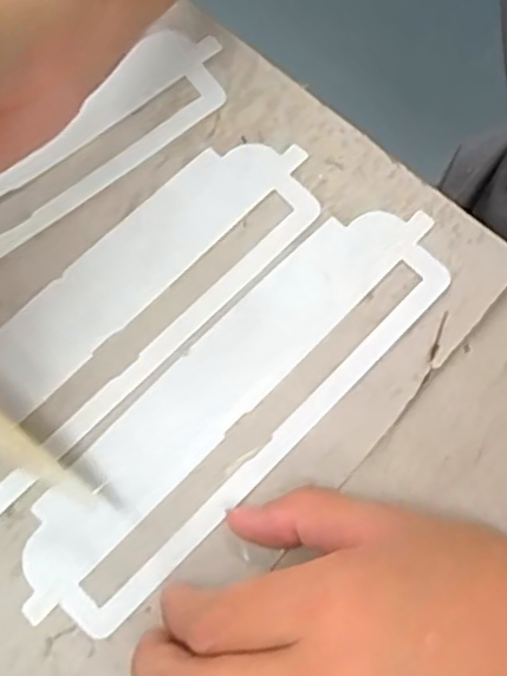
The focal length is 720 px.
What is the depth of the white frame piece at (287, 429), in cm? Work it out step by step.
Opposite edges: (431, 220), (78, 627)
Physical span ≈ 19.4 cm
Apparent span = sqrt((431 - 78)^2 + (627 - 220)^2) = 539 px
Distance = focal length * physical span / apparent span = 720 * 19.4 / 539 = 25.9 cm
